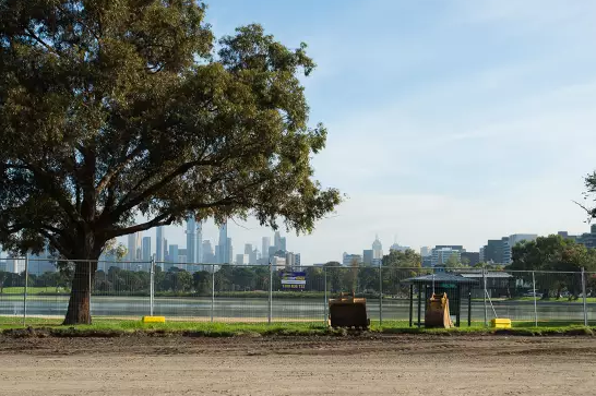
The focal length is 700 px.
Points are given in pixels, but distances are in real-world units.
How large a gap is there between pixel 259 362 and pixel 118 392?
4.64m

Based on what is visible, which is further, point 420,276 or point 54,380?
point 420,276

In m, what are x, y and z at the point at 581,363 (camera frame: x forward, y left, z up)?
(16.11, -6.80, -3.98)

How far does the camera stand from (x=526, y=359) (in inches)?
663

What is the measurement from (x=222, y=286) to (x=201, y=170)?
4.37 m

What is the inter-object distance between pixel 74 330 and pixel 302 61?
13320 millimetres

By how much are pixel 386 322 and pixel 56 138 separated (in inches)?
530

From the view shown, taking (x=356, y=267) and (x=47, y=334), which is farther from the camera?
(x=356, y=267)

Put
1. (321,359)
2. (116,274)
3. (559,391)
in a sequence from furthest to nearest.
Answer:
1. (116,274)
2. (321,359)
3. (559,391)

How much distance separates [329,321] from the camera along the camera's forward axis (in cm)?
2463

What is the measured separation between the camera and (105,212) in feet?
87.0

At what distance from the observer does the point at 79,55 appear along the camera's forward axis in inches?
921

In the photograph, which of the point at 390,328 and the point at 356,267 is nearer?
the point at 390,328

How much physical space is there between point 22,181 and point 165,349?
34.3ft

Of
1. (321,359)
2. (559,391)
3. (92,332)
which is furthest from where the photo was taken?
(92,332)

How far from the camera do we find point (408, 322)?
26153 millimetres

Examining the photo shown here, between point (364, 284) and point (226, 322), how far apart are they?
5.73 meters

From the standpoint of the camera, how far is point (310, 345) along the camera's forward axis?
19.6 meters

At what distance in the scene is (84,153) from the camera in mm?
24953

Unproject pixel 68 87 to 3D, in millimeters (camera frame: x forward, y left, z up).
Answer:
(22955, 7279, 3470)

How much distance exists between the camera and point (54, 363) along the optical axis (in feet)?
52.1

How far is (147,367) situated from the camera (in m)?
15.5

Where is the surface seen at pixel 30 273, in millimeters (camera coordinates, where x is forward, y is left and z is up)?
(25133, 9441, -2697)
